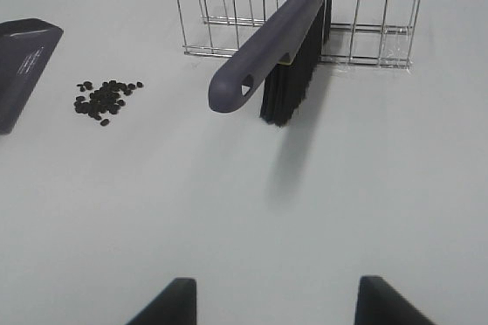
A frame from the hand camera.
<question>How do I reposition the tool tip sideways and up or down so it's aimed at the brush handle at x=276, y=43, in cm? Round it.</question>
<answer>1 to the right / 6 up</answer>
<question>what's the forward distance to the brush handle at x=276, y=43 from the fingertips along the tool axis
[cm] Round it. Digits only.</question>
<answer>29</answer>
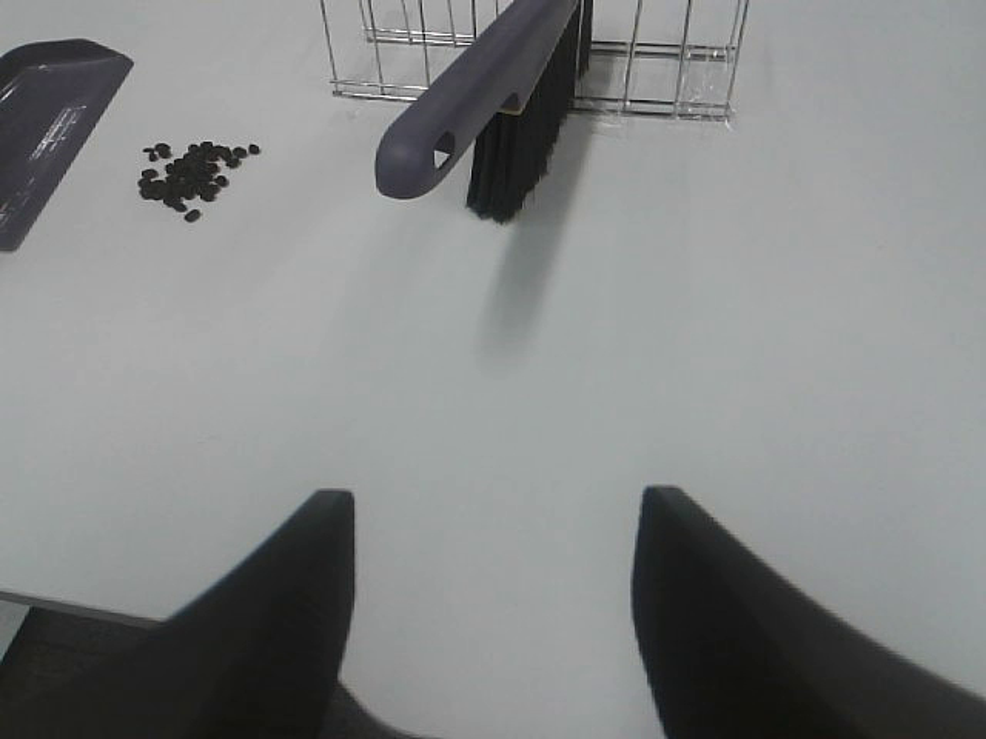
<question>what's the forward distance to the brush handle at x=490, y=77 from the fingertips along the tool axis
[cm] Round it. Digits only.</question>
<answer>29</answer>
